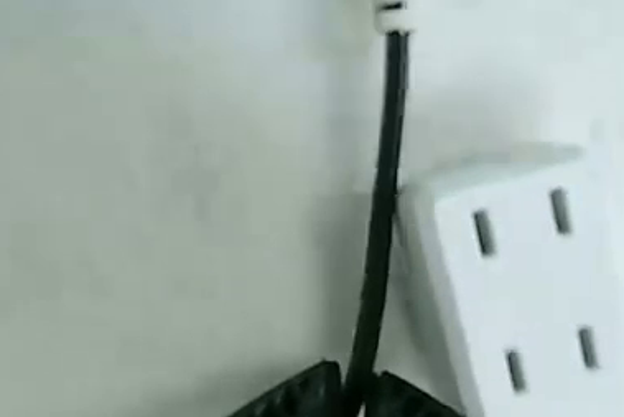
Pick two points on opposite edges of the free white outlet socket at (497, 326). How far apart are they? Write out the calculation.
Actual size ≈ 3.5 cm
Edges: (426, 337), (616, 310)
Size in the image = √((616 - 426)² + (337 - 310)²) = 192 px
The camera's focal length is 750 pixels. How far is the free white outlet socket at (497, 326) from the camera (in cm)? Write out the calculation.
Distance = focal length · actual size / size in the image = 750 · 3.5 / 192 = 13.7 cm
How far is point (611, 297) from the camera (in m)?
0.136
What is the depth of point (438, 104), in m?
0.134
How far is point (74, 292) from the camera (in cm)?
12.4
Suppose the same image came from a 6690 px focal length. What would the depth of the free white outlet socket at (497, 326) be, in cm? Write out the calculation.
Distance = focal length · actual size / size in the image = 6690 · 3.5 / 192 = 122.0 cm
